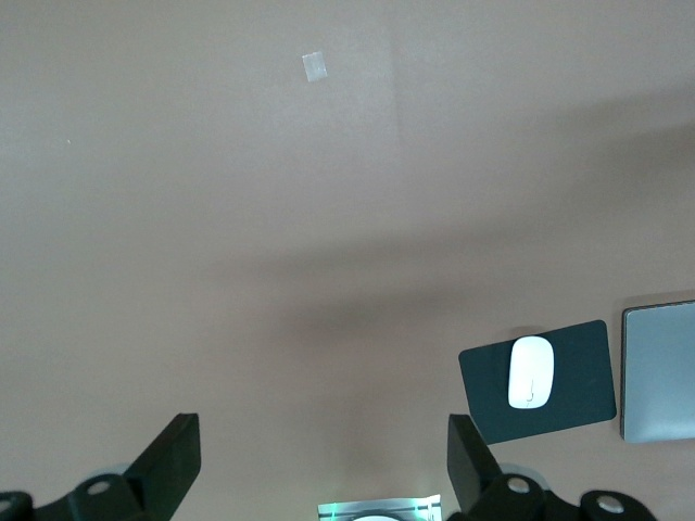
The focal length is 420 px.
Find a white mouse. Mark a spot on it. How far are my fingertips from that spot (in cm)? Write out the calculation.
Where the fingertips would meet: pixel (324, 424), depth ≈ 16.4 cm
White mouse: pixel (532, 366), depth ≈ 57.6 cm
Ahead = object depth - fingertip depth = 57.6 - 16.4 = 41.2 cm
Right of the fingertips ≈ 26.0 cm
Down from the fingertips ≈ 7.7 cm
Distance = √(ahead² + right² + down²) = √(41.2² + 26.0² + 7.7²) = 49.3 cm
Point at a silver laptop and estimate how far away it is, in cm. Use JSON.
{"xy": [657, 411], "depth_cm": 60.1}
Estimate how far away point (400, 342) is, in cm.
59.4
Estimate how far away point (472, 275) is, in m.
0.564
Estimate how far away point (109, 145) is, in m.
0.534
